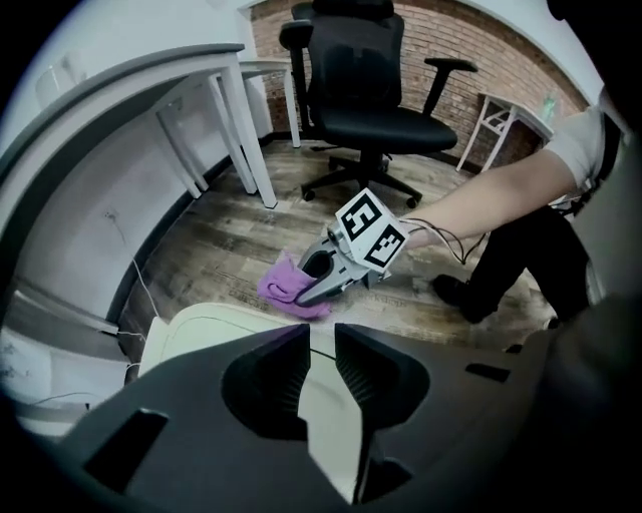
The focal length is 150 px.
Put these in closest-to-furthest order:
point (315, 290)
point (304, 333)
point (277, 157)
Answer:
point (304, 333) < point (315, 290) < point (277, 157)

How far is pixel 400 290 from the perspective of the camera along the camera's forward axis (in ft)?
1.769

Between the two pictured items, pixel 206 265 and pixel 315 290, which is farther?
pixel 206 265

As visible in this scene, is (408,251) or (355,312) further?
(408,251)

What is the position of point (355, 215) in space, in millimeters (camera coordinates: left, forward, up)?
(-45, 193, 48)

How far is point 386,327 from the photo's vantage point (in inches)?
18.69

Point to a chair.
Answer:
(371, 111)

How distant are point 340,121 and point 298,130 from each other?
1.112 metres

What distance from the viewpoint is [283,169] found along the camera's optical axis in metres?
1.046

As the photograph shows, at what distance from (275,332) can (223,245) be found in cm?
78.3

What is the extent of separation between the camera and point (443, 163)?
1075 millimetres

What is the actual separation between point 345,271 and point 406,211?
73.2 centimetres

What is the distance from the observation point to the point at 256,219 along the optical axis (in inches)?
30.66

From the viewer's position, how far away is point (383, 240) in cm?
16.8

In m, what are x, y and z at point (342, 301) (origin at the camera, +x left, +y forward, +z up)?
(-0.077, 0.534, -0.179)

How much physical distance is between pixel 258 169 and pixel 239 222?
0.316m

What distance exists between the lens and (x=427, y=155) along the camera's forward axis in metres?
1.115

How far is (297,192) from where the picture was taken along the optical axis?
878mm
